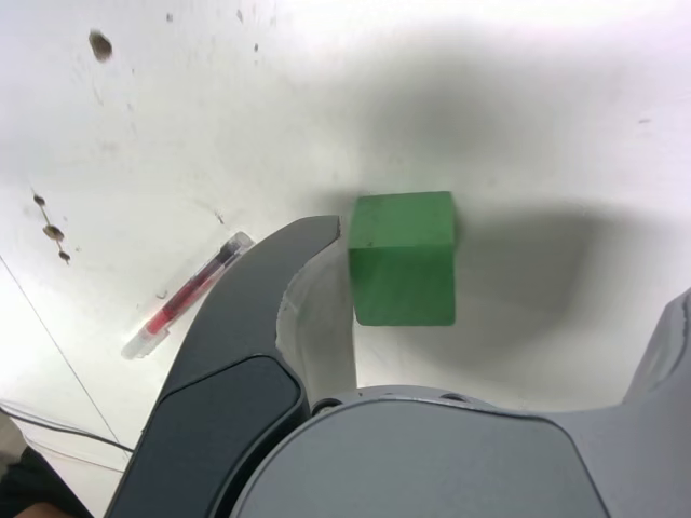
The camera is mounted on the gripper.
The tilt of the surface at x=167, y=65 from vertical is 90 deg.
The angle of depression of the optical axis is 52 deg.
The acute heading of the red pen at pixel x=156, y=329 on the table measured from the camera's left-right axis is 48 deg.
